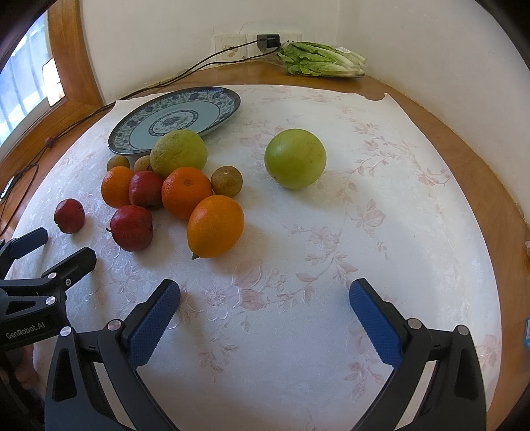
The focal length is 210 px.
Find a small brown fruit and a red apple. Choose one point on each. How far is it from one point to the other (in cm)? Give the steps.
Small brown fruit: pixel (227, 180), depth: about 13.6 cm
Red apple: pixel (131, 223), depth: about 11.0 cm
Offset across the image: about 6.5 cm
Depth offset = 13.6 - 11.0 = 2.6 cm
Distance = sqrt(offset across the image^2 + depth offset^2) = sqrt(6.5^2 + 2.6^2) = 7.0 cm
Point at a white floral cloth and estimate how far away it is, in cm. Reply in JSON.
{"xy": [265, 344], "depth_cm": 9.6}
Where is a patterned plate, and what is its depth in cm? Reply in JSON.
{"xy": [199, 109], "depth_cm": 23.5}
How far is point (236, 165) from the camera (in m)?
0.174
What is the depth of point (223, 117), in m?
0.205
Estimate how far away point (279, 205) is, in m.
0.149
